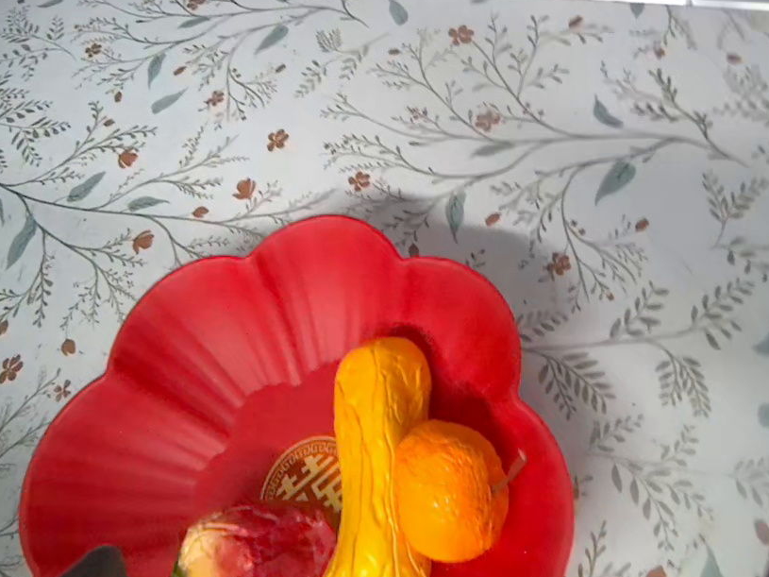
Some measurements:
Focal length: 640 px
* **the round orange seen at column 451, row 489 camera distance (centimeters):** 24.9
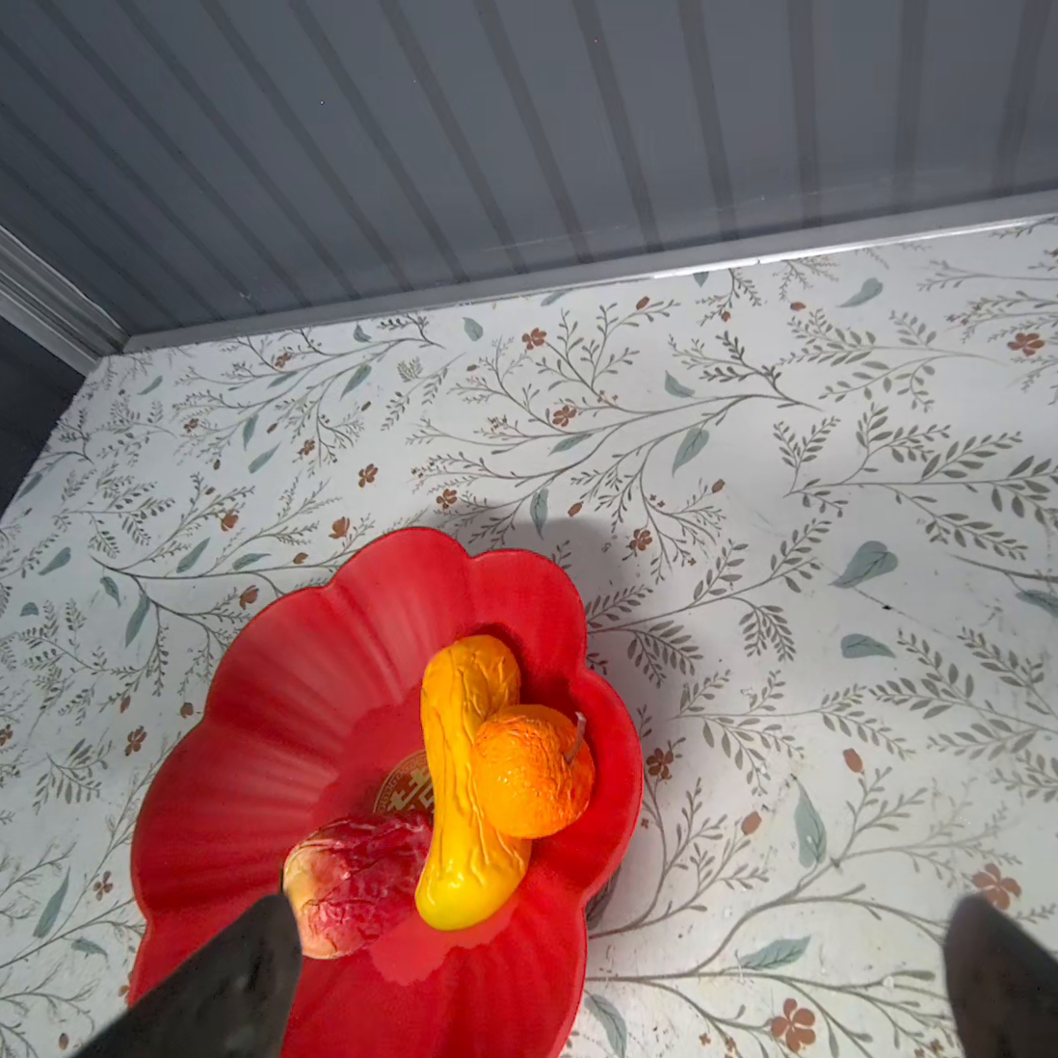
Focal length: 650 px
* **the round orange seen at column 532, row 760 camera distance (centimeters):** 25.5
